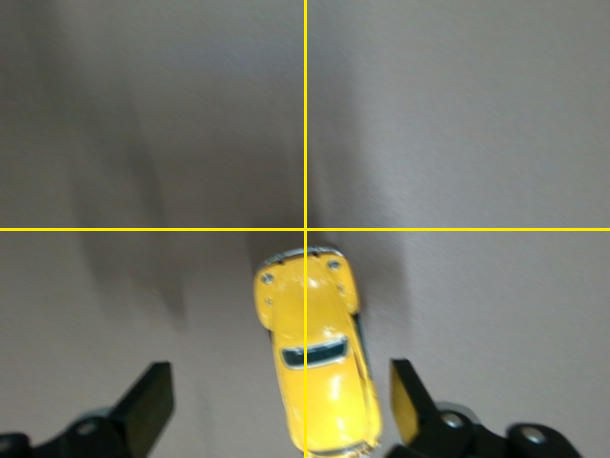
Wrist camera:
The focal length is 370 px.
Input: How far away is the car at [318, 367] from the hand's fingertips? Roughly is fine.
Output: roughly 3 cm
